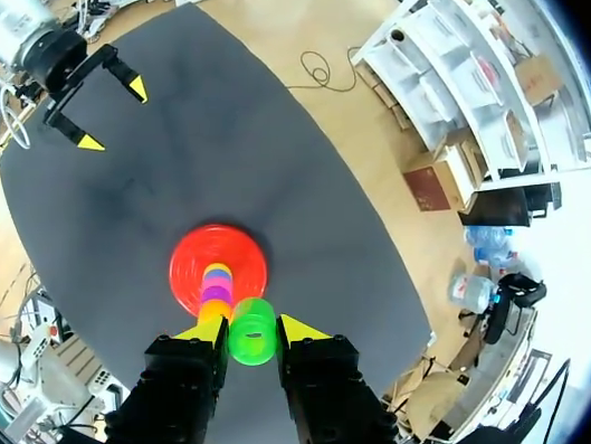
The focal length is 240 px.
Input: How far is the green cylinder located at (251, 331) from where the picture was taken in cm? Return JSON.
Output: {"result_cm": 10.2}
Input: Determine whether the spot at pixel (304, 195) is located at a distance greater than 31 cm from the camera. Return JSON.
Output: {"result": true}
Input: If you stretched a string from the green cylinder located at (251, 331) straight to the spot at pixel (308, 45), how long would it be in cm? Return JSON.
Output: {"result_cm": 172.5}
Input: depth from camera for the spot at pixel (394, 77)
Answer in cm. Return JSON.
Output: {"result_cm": 132.3}
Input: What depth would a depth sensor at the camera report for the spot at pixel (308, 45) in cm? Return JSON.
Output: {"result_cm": 127.9}
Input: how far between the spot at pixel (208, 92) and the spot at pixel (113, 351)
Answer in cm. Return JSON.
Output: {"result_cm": 56.8}
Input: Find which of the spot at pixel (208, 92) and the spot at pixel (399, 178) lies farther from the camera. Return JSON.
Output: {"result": "spot at pixel (399, 178)"}
